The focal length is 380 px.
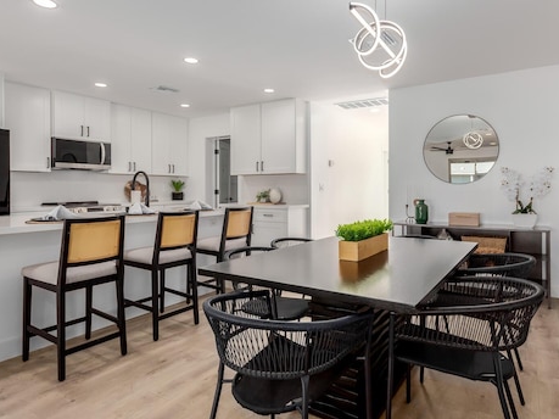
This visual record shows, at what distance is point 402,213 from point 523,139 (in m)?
1.56

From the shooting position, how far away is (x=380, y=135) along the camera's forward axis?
306 inches

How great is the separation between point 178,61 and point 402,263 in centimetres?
307

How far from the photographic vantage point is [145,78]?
4.44 m

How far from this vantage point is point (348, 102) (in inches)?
227

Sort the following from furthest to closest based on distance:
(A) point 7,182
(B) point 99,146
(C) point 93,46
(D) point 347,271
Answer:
(B) point 99,146
(A) point 7,182
(C) point 93,46
(D) point 347,271

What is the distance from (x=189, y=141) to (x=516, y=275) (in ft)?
19.3

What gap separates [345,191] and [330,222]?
0.72 metres

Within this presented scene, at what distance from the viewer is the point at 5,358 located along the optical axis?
2.69 m

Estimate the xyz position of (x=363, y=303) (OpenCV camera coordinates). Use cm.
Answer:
(29, 33, 135)

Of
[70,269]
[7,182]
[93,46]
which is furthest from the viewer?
[7,182]

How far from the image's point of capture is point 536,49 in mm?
3408

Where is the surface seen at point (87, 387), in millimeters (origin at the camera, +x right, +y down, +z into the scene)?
(-1120, 1038, 2332)

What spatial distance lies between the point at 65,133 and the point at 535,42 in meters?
5.43

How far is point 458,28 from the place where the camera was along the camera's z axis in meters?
2.97

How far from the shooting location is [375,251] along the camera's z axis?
2.20m

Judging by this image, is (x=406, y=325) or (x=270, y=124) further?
(x=270, y=124)

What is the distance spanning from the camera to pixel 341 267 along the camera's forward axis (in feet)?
6.07

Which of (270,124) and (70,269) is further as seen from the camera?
(270,124)

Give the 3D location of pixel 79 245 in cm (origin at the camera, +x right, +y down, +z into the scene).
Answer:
(-122, 22, 241)

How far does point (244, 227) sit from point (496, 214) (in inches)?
112

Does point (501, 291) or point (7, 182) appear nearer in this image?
point (501, 291)

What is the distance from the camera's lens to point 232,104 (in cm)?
579
